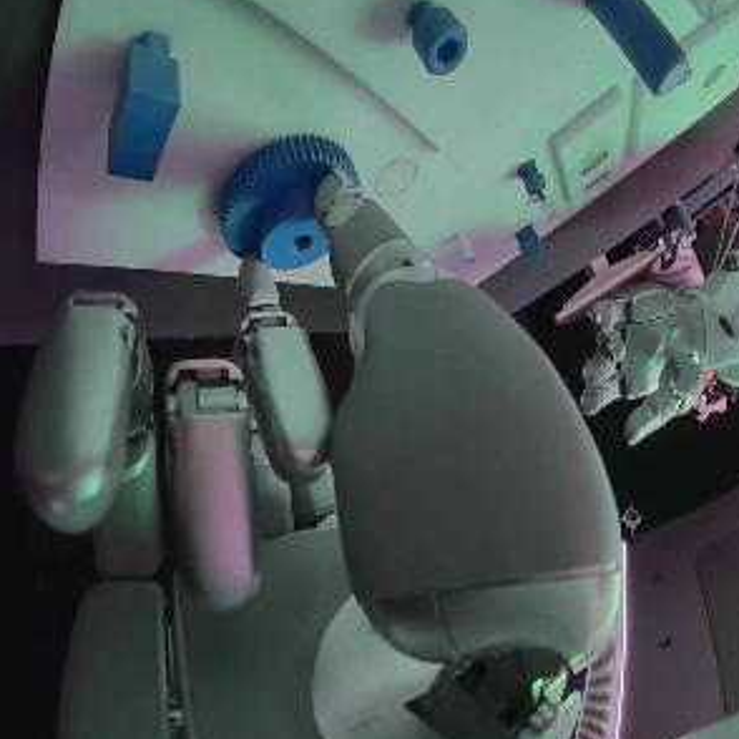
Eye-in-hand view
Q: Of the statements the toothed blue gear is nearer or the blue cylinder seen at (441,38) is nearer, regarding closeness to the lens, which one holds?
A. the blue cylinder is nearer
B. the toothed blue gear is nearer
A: A. the blue cylinder is nearer
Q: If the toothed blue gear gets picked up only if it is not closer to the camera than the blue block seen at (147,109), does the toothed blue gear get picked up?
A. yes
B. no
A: A. yes
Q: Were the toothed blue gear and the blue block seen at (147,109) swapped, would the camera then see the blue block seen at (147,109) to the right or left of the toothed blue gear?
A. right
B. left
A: A. right
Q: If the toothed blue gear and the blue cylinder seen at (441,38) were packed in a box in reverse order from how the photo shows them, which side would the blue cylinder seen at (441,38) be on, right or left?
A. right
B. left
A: B. left
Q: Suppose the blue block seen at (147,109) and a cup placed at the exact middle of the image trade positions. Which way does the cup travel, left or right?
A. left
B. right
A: A. left
